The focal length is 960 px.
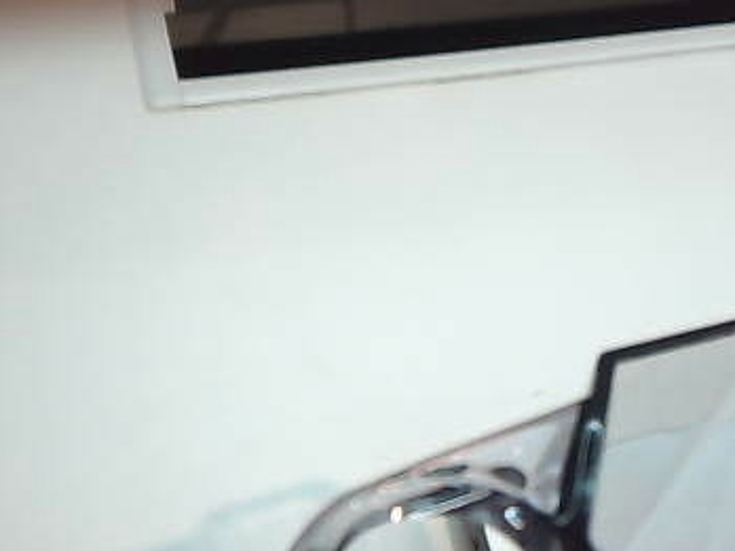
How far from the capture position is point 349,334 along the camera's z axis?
1.115 feet

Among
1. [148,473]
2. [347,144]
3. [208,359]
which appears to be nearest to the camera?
[148,473]

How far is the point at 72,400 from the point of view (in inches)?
12.47

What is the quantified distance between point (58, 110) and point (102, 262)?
73mm

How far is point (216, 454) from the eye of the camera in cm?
31.1

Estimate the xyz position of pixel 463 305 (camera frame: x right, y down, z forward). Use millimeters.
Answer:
(35, 11, 351)

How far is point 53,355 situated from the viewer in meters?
0.325

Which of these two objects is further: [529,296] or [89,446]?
[529,296]

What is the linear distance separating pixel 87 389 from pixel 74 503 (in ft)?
0.129

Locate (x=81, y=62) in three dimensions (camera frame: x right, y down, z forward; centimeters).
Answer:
(-11.5, -8.6, 39.5)

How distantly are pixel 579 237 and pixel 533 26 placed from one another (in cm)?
11.6

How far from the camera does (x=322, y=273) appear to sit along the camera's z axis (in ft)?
1.157

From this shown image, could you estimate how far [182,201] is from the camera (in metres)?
0.364

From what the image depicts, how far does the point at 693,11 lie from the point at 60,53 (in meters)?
0.283

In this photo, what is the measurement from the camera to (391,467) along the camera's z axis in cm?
31.5

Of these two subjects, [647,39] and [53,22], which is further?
[647,39]

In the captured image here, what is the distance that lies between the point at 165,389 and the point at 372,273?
0.086 meters

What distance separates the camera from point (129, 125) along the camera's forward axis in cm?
38.1

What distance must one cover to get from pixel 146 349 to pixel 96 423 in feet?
0.101

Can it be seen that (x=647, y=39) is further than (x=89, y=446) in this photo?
Yes

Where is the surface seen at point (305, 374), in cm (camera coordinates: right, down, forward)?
(-2.2, 3.4, 33.0)

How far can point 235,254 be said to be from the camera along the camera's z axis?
354 millimetres

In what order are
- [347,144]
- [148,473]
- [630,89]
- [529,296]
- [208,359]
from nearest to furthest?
[148,473] → [208,359] → [529,296] → [347,144] → [630,89]
